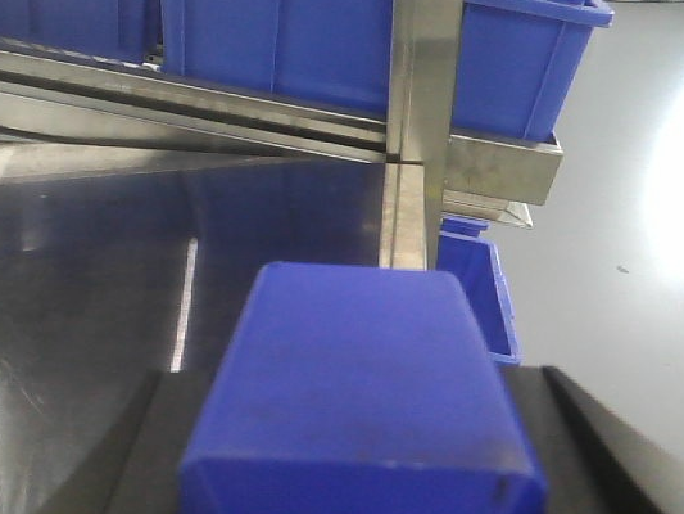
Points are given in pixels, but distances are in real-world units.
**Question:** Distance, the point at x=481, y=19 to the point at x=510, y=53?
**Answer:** ~47 mm.

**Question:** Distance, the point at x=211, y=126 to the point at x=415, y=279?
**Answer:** ~612 mm.

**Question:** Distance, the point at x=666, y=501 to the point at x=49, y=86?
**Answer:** ~749 mm.

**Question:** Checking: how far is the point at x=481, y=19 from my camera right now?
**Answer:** ~645 mm.

